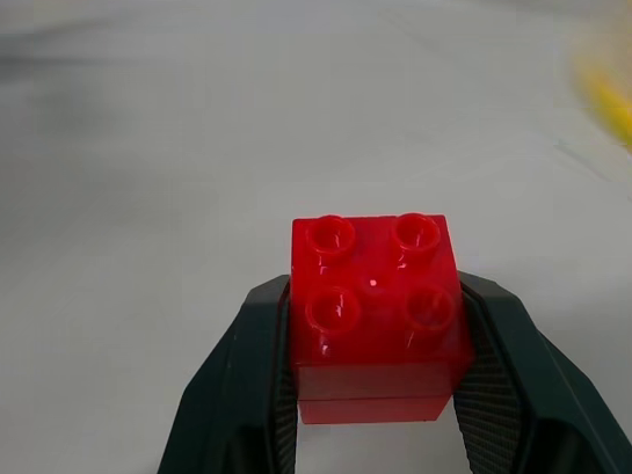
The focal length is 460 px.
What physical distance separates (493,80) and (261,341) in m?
0.243

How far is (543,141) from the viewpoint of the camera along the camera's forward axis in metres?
0.228

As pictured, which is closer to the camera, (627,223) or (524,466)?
(524,466)

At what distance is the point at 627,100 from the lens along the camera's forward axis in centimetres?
23.1

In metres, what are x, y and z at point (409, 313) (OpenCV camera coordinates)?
(0.015, 0.012, 0.073)

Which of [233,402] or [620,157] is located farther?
[620,157]

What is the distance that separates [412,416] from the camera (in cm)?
9.3

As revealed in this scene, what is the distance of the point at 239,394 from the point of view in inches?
2.40

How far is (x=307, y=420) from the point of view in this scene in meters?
0.094

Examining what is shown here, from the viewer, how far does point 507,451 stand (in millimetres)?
62

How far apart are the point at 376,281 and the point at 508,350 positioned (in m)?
0.023

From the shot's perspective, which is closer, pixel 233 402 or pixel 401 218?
pixel 233 402

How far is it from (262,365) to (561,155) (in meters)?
0.212

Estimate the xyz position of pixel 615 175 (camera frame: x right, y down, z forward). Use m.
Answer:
(0.144, -0.030, 0.215)

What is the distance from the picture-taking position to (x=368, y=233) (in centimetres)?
8.3

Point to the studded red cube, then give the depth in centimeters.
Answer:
[375, 313], 7.4 centimeters

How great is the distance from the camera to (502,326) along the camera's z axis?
6.8 cm

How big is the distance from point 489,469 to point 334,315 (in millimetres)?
33
